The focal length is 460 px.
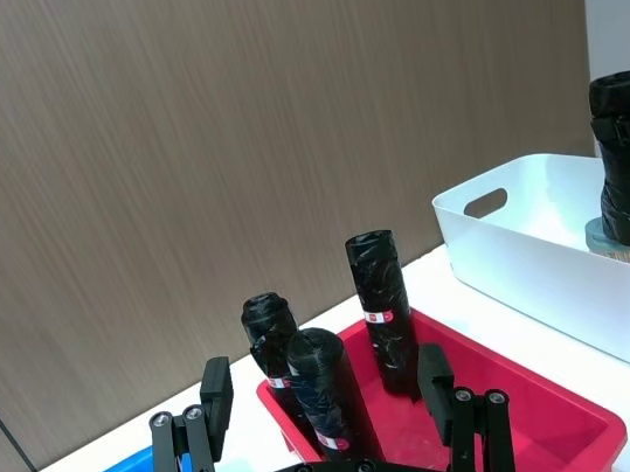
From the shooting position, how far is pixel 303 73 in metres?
0.567

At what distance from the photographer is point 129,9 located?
0.463 metres

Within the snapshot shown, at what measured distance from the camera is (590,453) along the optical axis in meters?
0.289

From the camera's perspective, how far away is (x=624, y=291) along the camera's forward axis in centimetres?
38.2

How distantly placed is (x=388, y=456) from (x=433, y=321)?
0.128m

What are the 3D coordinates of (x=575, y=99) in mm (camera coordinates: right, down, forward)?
(464, -243, 812)

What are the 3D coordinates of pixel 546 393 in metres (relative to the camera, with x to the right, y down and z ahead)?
(0.169, 0.115, 0.343)

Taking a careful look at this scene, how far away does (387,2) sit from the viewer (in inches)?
23.54

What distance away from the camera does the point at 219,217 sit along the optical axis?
56.1 cm

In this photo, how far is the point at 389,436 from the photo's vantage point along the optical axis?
427 millimetres

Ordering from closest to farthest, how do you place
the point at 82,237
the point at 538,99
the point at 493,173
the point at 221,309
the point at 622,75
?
the point at 622,75 < the point at 82,237 < the point at 221,309 < the point at 493,173 < the point at 538,99

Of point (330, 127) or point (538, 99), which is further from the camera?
point (538, 99)

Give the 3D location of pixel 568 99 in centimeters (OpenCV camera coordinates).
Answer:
(44.7, -24.0, 80.4)

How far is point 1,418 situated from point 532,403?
52.8cm

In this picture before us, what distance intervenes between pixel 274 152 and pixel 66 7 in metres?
0.268

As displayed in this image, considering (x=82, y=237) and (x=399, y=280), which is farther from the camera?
(x=82, y=237)

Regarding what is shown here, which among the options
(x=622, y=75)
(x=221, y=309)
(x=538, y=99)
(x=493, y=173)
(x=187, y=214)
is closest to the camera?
(x=622, y=75)

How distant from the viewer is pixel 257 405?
0.529 m

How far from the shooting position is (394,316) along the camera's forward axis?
17.40 inches

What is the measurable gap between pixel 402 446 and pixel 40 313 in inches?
15.53

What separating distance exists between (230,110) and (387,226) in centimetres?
28.6

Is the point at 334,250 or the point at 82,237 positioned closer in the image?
the point at 82,237

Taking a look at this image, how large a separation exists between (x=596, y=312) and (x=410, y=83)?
14.97 inches
